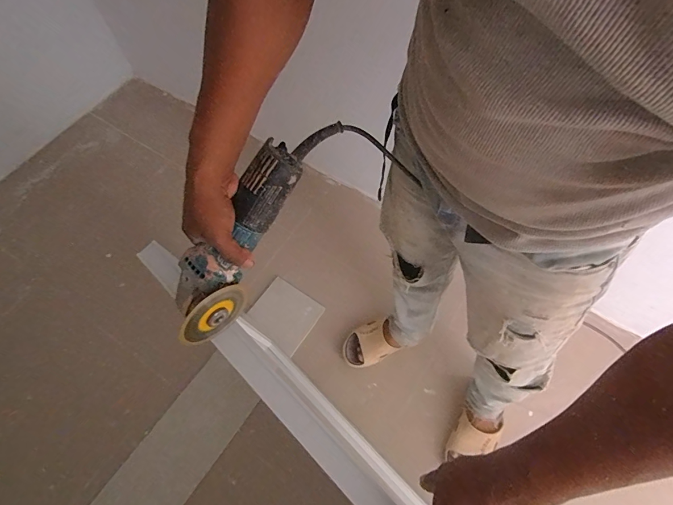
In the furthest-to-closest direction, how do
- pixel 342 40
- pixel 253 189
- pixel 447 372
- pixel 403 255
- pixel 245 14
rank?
pixel 447 372, pixel 403 255, pixel 342 40, pixel 253 189, pixel 245 14

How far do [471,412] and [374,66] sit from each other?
0.815 metres

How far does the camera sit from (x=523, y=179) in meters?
0.301

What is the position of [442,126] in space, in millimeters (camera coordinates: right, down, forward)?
(87, -103, 308)

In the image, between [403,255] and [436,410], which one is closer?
[403,255]

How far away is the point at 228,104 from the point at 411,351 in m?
0.919

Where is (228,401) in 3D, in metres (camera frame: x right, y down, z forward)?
(-0.311, 0.428, 1.076)

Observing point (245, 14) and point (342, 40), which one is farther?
point (342, 40)

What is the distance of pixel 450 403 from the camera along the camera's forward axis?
1.024 meters

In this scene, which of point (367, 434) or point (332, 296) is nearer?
point (367, 434)

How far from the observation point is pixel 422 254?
2.231ft

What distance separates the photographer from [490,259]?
0.474 m

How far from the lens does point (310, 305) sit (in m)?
1.163

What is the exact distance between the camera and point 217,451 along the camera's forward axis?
3.295ft

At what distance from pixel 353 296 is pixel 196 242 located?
0.776m

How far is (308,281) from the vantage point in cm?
118.3

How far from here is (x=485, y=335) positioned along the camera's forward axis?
60.4 centimetres

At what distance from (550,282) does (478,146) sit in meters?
0.249

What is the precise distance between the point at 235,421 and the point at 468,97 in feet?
3.442

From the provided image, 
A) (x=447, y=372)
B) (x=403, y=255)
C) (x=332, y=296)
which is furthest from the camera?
(x=332, y=296)

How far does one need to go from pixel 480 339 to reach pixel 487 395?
32.5 centimetres

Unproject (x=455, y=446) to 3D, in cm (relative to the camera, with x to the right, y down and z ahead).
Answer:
(29.1, 47.5, 92.1)

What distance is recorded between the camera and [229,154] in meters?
0.398
